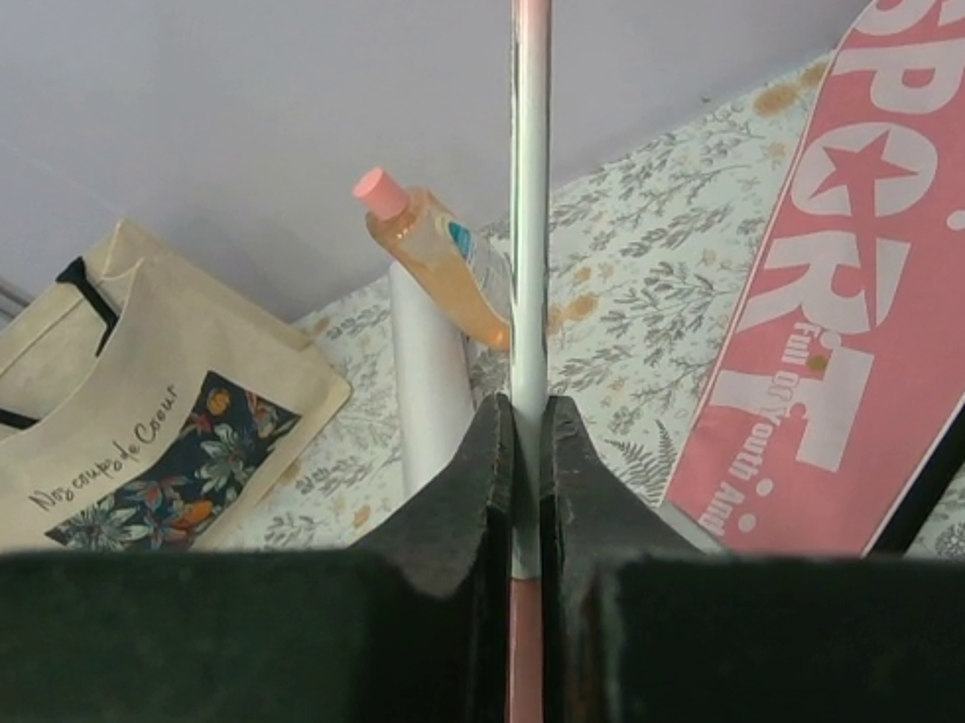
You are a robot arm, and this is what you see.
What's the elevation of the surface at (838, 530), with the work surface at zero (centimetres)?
1.8

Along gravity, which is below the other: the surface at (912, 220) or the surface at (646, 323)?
surface at (646, 323)

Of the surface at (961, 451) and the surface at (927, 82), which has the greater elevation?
surface at (927, 82)

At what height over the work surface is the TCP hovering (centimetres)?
34.6

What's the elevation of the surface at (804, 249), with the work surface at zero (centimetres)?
2.3

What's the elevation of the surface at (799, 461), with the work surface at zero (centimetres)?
1.9

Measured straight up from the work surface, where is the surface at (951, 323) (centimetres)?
2.0

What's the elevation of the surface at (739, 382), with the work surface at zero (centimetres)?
2.1

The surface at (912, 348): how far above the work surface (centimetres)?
2.1

